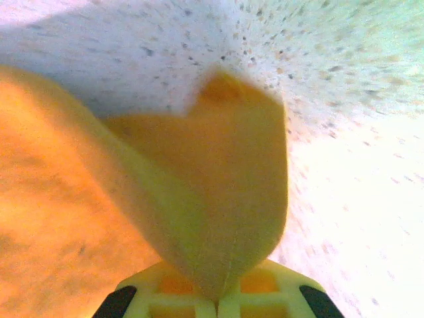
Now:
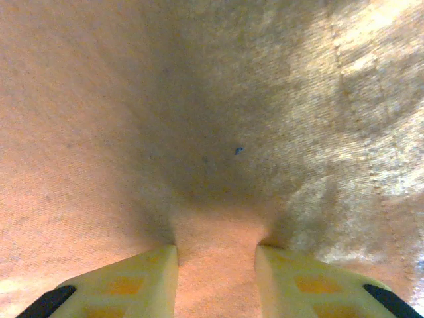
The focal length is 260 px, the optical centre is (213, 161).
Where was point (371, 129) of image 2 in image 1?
out of view
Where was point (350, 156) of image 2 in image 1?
out of view
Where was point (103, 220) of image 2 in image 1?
out of view
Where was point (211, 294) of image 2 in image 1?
out of view
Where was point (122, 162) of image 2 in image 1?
out of view
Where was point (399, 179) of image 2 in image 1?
out of view
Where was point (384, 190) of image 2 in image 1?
out of view
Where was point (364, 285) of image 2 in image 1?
on the gripper
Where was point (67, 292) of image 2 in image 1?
on the gripper
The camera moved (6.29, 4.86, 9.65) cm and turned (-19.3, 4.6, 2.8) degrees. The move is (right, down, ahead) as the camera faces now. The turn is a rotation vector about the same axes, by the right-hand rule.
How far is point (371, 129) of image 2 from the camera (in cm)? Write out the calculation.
In image 1: out of view, so can't triangulate
Estimated depth ≈ 6.8 cm
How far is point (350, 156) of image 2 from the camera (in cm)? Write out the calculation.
In image 1: out of view, so can't triangulate
Estimated depth ≈ 7.2 cm
